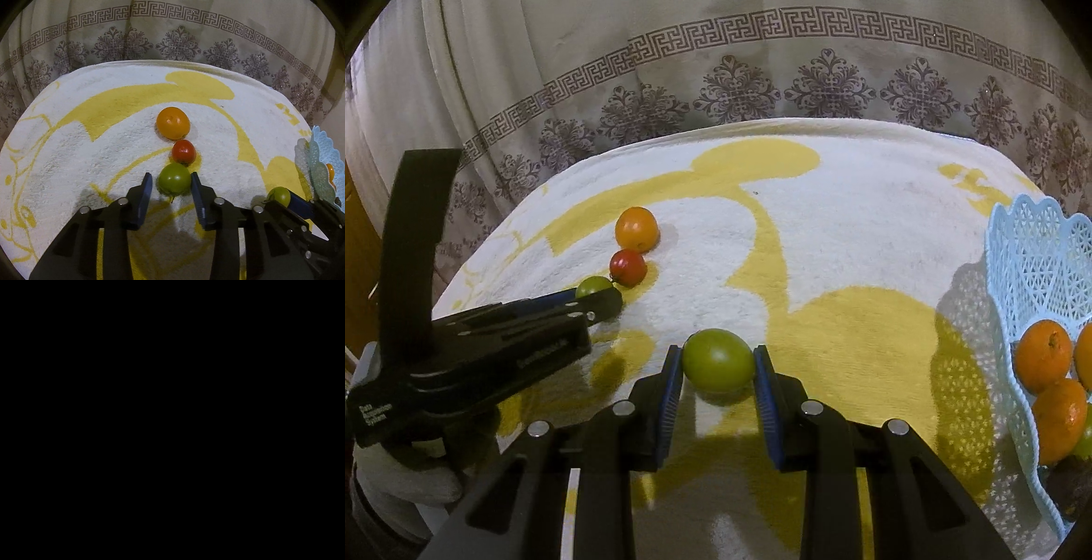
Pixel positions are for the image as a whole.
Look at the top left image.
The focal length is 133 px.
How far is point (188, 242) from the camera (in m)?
0.09
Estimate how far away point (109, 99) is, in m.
0.18
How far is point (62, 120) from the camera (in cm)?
14.7
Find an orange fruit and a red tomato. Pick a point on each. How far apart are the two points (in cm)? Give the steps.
Orange fruit: at (173, 122), depth: about 14.7 cm
Red tomato: at (183, 153), depth: about 12.9 cm
Offset across the image: about 3.4 cm
Depth offset = 14.7 - 12.9 = 1.8 cm
Total distance = sqrt(offset across the image^2 + depth offset^2) = sqrt(3.4^2 + 1.8^2) = 3.8 cm
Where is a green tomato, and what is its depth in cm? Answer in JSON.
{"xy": [174, 180], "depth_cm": 10.8}
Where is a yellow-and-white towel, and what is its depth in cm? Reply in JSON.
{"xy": [65, 129], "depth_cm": 13.9}
